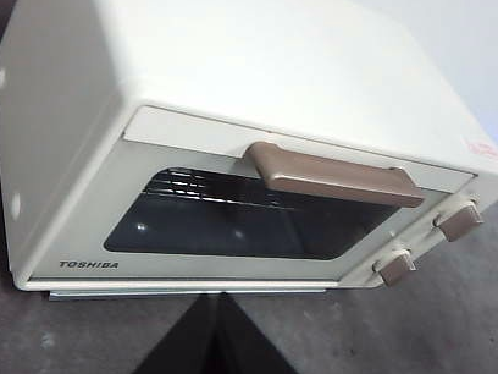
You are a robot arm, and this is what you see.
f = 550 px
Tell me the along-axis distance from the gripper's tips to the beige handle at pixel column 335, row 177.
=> Close to 189 millimeters.
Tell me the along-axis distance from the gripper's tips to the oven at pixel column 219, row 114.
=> Close to 161 millimeters.
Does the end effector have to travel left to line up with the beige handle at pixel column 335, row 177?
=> no
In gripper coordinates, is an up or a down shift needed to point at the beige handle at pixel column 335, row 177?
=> Move the gripper down.
